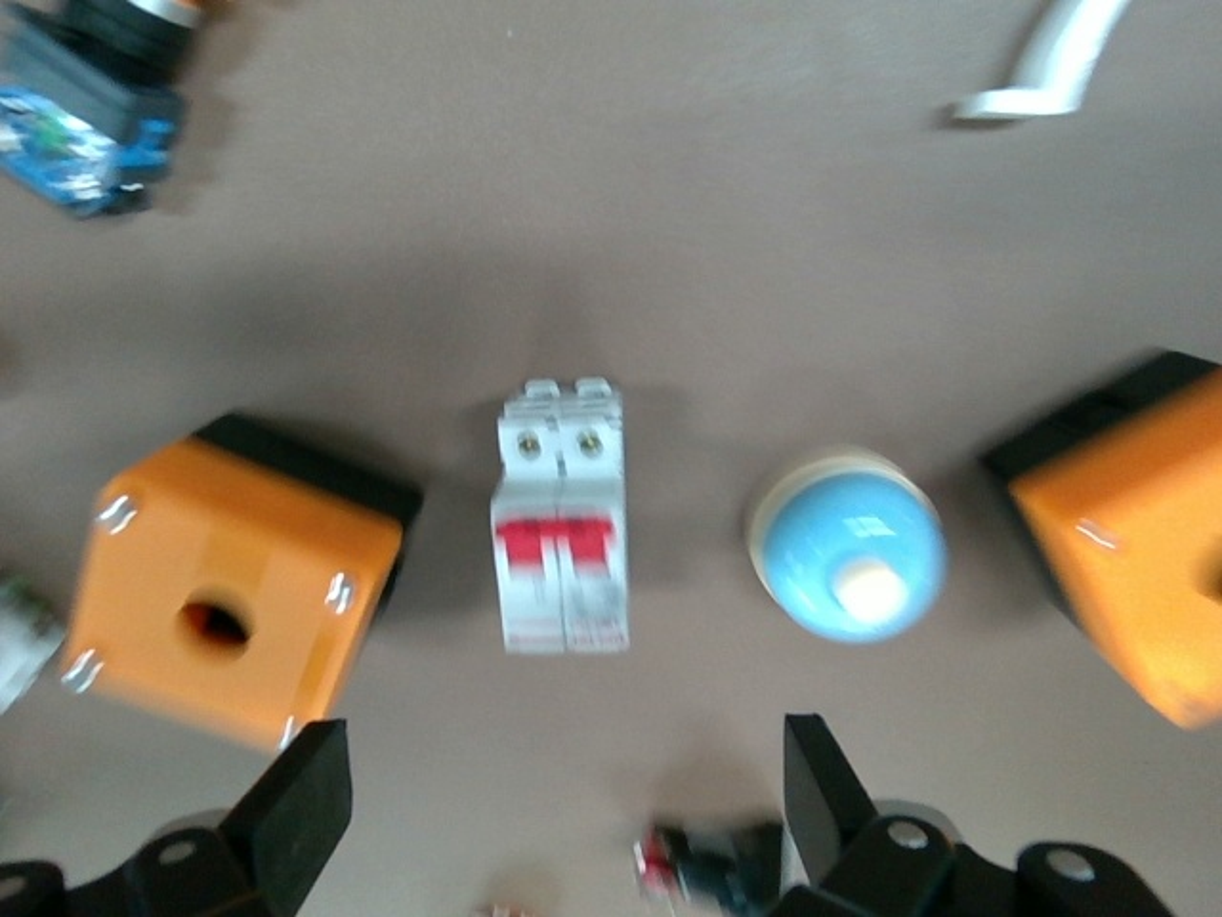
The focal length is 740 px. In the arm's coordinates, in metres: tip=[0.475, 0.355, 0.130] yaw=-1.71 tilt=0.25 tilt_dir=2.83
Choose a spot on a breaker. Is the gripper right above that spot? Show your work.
Breaker: pixel (562, 543)
Where the gripper would land: (582, 613)
Gap right in the picture ≈ -0.005 m
Gap up in the picture ≈ 0.023 m
Picture right, in the arm's axes = (cos(yaw), sin(yaw)) = (cos(-1.71), sin(-1.71)) = (-0.139, -0.990)
Picture up, in the arm's axes = (-sin(yaw), cos(yaw)) = (0.990, -0.139)
Move = gap right × picture right + gap up × picture up = -0.005 × (-0.139, -0.990) + 0.023 × (0.990, -0.139) = (0.023, 0.002) m
Target = tip + move = (0.475, 0.355) + (0.023, 0.002) = (0.498, 0.357) m
Distance to move = √(0.023² + 0.002²) = 0.023 m
Lined up (within 0.02 m)? 0.023 ≥ 0.02, so no
